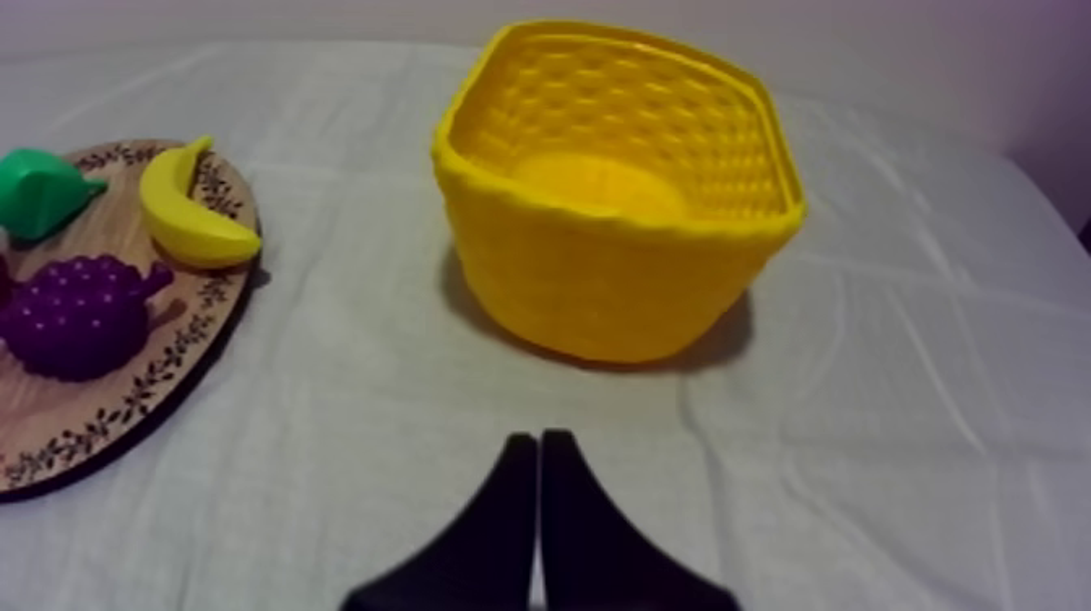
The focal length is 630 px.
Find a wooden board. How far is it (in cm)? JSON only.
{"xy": [70, 423], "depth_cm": 24.6}
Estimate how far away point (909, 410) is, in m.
0.35
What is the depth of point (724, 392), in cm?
34.3
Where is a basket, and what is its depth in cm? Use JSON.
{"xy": [616, 173], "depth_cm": 46.5}
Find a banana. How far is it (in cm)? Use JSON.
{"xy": [202, 238], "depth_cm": 30.8}
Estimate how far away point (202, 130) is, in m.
0.45
